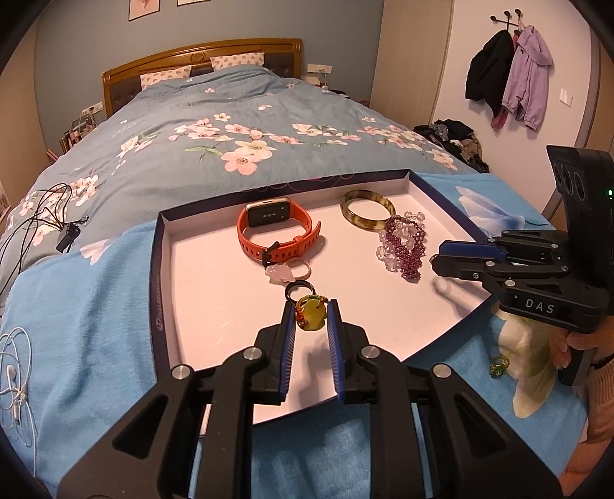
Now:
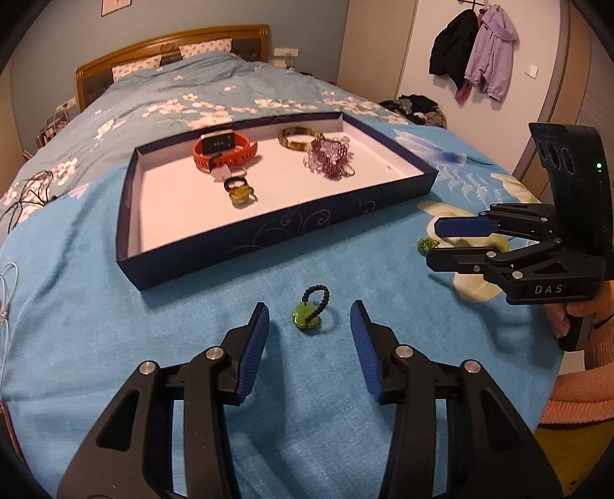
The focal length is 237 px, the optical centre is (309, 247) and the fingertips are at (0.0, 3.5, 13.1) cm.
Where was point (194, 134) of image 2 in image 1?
[237, 199]
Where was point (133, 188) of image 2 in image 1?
[162, 277]
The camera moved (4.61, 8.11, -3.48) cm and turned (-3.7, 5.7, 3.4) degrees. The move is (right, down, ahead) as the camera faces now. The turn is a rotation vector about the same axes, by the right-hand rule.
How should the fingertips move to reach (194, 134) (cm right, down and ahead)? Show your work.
In image 1: (237, 199)
Lens distortion: too large to triangulate
Depth ≈ 23.7 cm
Right of the camera ≈ -13.8 cm
Down from the camera ≈ -13.5 cm
From the fingertips = (right, down, depth) − fingertips = (-13.8, -13.5, 23.7) − (0.0, 3.5, 13.1) = (-13.8, -17.0, 10.6) cm
Between the fingers? no
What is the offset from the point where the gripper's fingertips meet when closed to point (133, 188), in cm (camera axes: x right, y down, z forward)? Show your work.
In image 1: (162, 277)
Lens distortion: too large to triangulate
Depth ≈ 17.7 cm
Right of the camera ≈ -17.0 cm
Down from the camera ≈ -5.7 cm
From the fingertips = (right, down, depth) − fingertips = (-17.0, -5.7, 17.7) − (0.0, 3.5, 13.1) = (-17.0, -9.2, 4.6) cm
Between the fingers? no
